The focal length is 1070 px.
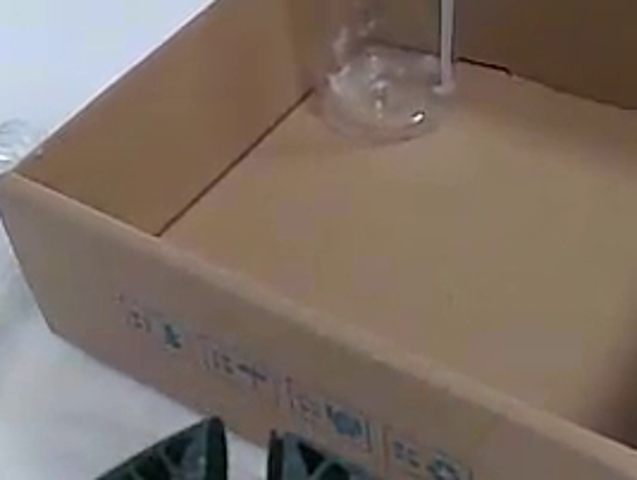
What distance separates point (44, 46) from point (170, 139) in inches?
4.13

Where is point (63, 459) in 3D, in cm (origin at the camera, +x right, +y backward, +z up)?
(-6.0, -24.8, -5.1)

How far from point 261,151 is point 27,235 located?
9.2cm

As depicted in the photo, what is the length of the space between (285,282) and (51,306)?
60 millimetres

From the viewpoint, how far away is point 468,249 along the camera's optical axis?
0.927 feet

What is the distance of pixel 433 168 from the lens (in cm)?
30.7

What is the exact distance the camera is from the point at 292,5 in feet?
1.04

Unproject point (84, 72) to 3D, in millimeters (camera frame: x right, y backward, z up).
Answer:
(-78, -360, 56)

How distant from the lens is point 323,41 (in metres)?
0.33

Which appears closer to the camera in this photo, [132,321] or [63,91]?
[132,321]

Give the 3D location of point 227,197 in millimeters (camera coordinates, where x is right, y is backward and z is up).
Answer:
(-26, -307, 12)

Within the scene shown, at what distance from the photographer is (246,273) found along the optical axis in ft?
0.93

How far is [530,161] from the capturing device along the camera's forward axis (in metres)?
0.30

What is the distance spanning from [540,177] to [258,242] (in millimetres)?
80

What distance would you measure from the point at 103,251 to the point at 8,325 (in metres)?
0.07

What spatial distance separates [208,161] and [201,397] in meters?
0.09

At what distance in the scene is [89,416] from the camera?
25.6 cm

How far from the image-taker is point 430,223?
0.29 m

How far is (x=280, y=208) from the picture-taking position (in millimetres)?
301
